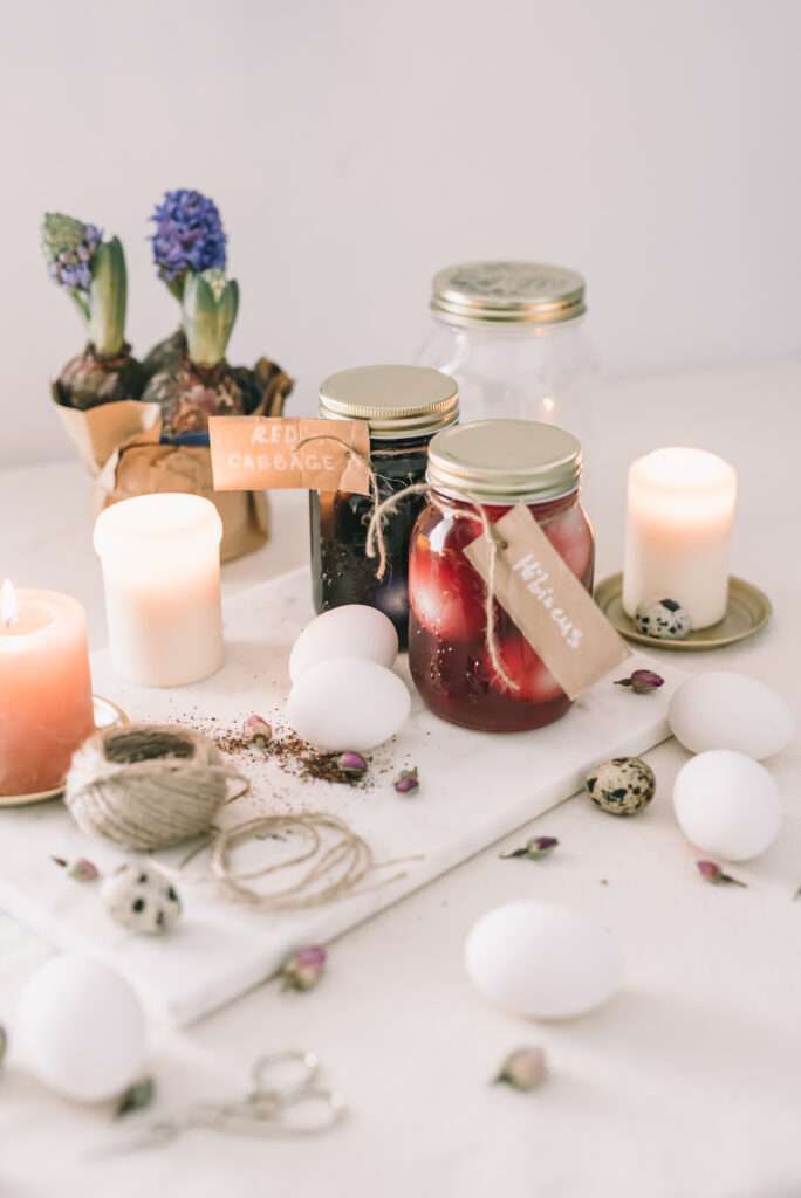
Going by depth from the camera, is the jar of red liquid with fruit at (461, 589) the nearer one relative to the brown paper wrapped pot at (168, 466)? Yes or no? Answer: yes
Is the distance from the camera to the kraft paper tag at (548, 603) greater than the distance to the scissors at (260, 1107)? Yes or no? Answer: yes
Estimate the distance between the camera and point (539, 129). I need it in millimetres. Answer: about 1477 mm
Between point (717, 869) and point (39, 34), which is nearer the lens? Answer: point (717, 869)
I'd like the distance from the camera to point (128, 635). I need it in millimetres. Answer: about 1031 mm
